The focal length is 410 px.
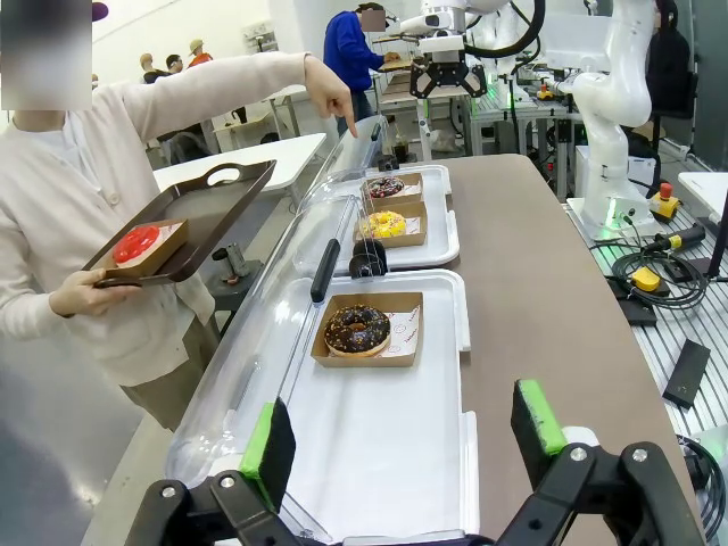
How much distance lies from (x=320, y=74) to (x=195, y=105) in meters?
0.237

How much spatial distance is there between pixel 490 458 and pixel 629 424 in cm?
17.3

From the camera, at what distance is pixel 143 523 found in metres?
0.081

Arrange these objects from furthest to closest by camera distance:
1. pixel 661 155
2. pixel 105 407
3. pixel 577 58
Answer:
1. pixel 661 155
2. pixel 577 58
3. pixel 105 407

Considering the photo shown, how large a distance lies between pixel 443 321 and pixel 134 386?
66.2cm

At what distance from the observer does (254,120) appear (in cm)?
358.0

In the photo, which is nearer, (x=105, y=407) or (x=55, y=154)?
(x=55, y=154)

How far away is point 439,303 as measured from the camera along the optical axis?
0.611 meters

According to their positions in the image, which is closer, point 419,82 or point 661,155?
point 419,82

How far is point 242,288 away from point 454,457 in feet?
4.522

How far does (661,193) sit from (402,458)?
3.379ft

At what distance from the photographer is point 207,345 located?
906mm

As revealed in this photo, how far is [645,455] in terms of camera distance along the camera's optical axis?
8.9 cm

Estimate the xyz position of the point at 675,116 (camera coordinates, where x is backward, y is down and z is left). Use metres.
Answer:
(-2.221, -1.183, -2.268)

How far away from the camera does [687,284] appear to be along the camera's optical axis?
724mm

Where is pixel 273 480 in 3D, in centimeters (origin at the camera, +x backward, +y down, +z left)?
(-11.9, 6.4, 2.9)

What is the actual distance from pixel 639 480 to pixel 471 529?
29.9cm

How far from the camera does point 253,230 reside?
2.761 meters

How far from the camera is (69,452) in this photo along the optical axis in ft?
4.856

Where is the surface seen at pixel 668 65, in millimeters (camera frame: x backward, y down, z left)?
(-2008, -1478, -2109)

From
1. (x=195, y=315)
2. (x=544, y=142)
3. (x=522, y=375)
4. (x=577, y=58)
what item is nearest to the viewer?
(x=522, y=375)

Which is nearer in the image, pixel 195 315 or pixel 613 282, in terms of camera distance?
pixel 613 282

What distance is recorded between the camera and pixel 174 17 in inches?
136.54
